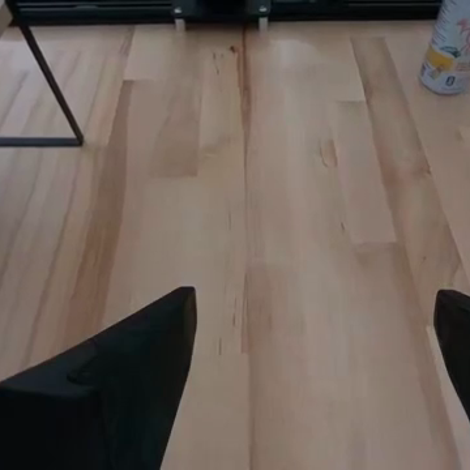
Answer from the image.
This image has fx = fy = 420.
The up/down move of the end effector in its own frame that lines it up with the white can at pixel (x=466, y=18) is 11.8 centimetres up.
The lateral correction needed for the white can at pixel (x=466, y=18) is to the right.
The scene depth at the white can at pixel (x=466, y=18) is 40.9 centimetres.
